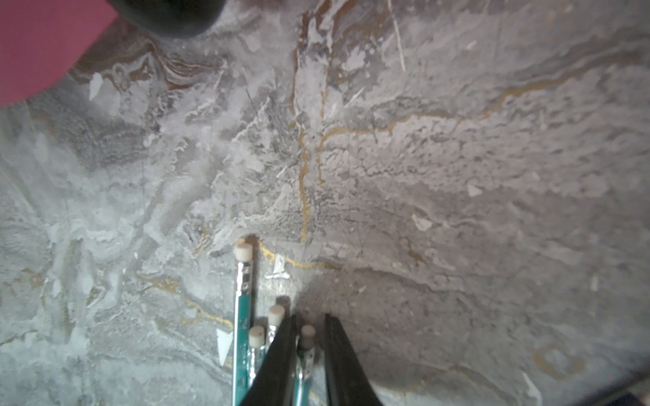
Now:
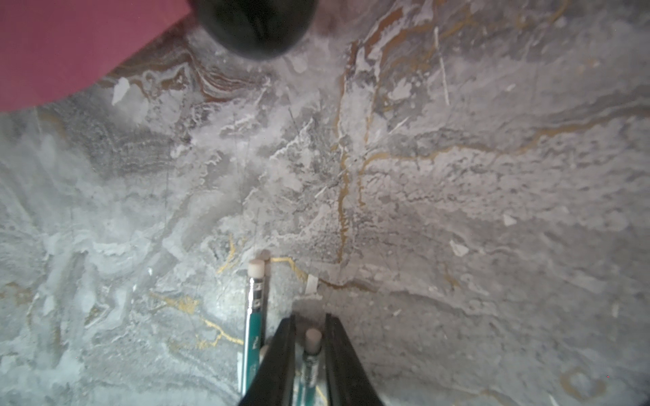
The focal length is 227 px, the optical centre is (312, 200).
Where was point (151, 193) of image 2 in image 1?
[130, 182]
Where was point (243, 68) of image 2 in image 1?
[201, 52]
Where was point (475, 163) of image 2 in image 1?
[435, 131]
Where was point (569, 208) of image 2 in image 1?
[540, 174]
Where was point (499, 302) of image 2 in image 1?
[465, 277]
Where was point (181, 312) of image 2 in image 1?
[165, 292]
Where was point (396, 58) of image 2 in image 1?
[348, 26]
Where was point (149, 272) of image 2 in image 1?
[135, 256]
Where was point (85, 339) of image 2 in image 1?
[88, 318]
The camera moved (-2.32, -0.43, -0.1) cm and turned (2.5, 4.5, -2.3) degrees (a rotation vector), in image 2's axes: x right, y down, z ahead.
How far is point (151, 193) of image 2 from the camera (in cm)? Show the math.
In image 1: (130, 182)
Lens distortion: small
Corrected for the turn = (130, 182) rotated by (-2.5, -4.5, 2.3) degrees = (100, 183)
Parallax in x = 100 - 151 = -51 px
Pixels from centre = 100 - 312 = -212 px
Depth = (focal length * move right - pixels from centre * move ahead) / parallax = (227 * (-2.32) - (-212) * (-0.1)) / (-51) = (-526.64 - 21.2) / (-51) = -547.84 / (-51) = 10.7 cm
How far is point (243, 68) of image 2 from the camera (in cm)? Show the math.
In image 1: (201, 52)
Lens distortion: small, but non-square pixels can throw off triangulation
Depth ≈ 9.6 cm
